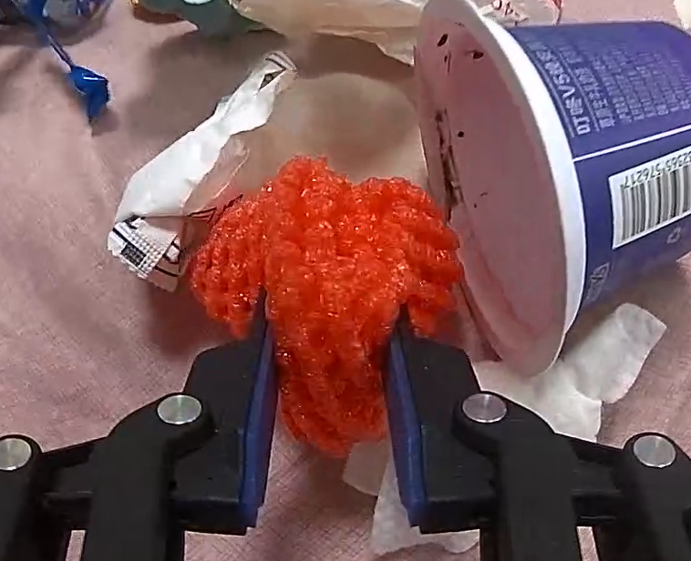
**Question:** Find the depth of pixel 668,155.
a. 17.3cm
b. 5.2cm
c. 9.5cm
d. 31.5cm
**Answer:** c.

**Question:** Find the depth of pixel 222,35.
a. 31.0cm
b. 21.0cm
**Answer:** b.

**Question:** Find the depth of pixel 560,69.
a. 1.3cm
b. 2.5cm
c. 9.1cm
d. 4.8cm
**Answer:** c.

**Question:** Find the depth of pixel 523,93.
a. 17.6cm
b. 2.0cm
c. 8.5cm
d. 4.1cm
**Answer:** c.

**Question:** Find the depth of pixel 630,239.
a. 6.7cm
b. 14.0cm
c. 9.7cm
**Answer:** c.

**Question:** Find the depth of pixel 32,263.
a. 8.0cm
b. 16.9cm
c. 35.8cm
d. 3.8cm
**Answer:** b.

